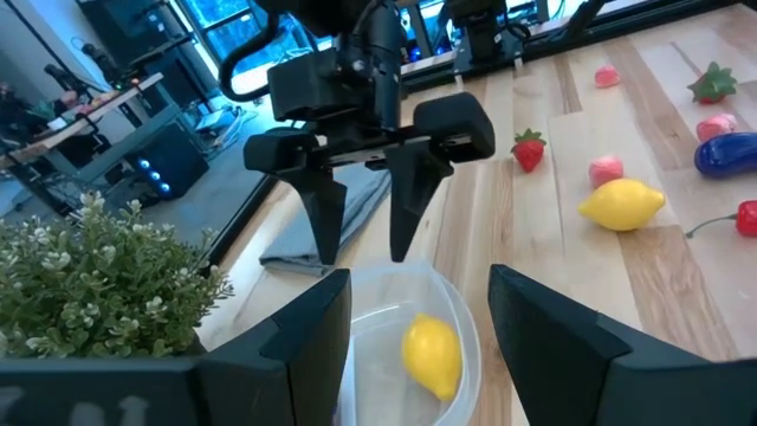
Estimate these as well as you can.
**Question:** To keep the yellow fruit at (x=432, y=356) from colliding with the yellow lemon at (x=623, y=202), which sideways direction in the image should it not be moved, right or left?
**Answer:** Right.

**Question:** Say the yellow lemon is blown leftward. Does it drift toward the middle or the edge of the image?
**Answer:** The middle.

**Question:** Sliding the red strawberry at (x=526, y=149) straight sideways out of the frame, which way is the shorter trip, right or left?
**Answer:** Right.

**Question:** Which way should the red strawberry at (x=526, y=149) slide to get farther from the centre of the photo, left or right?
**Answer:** Right.

